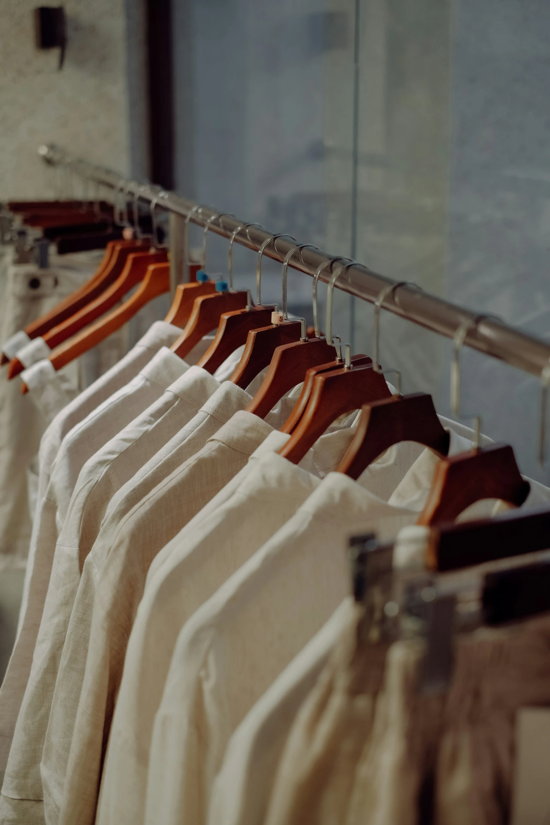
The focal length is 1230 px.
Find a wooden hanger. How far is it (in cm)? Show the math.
Pixel: (102, 298)
Opposite edges: (8, 376), (163, 251)
Size in pixels = sqrt((163 - 8)**2 + (376 - 251)**2) = 199 px
True size ~ 28.6 cm
Distance from the camera = focal length * true size / size in pixels = 1230 * 28.6 / 199 = 176.8 cm
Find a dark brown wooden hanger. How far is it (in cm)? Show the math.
Pixel: (473, 482)
Opposite edges: (421, 513), (517, 465)
Size in pixels = sqrt((517 - 421)**2 + (513 - 465)**2) = 107 px
True size ~ 8.5 cm
Distance from the camera = focal length * true size / size in pixels = 1230 * 8.5 / 107 = 97.7 cm
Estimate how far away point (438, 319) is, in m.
0.975
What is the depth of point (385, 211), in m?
2.115
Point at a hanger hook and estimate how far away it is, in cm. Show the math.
Pixel: (457, 369)
Opposite edges: (466, 319), (475, 448)
Size in pixels = sqrt((475 - 466)**2 + (448 - 319)**2) = 129 px
True size ~ 9.9 cm
Distance from the camera = focal length * true size / size in pixels = 1230 * 9.9 / 129 = 94.4 cm
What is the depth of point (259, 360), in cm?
124.7
